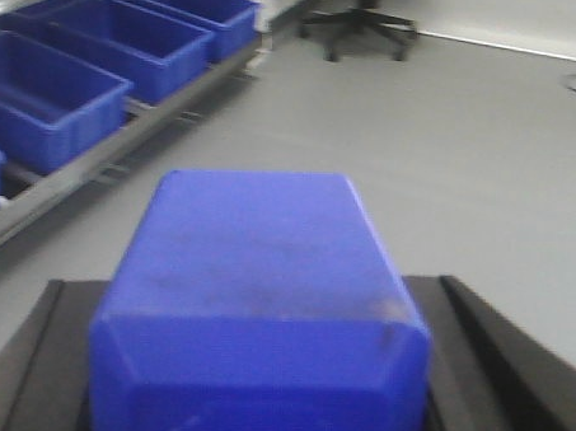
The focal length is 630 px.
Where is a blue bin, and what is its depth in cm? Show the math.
Location: (258, 342)
Endpoints: (92, 322), (424, 322)
Size in pixels = 424 - 92 = 332 px
Real size ≈ 4.0 cm
Depth = focal length × real size / size in pixels = 630 × 4.0 / 332 = 7.6 cm
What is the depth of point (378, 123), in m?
2.458
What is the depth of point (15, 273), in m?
1.627
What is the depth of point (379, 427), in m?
0.071
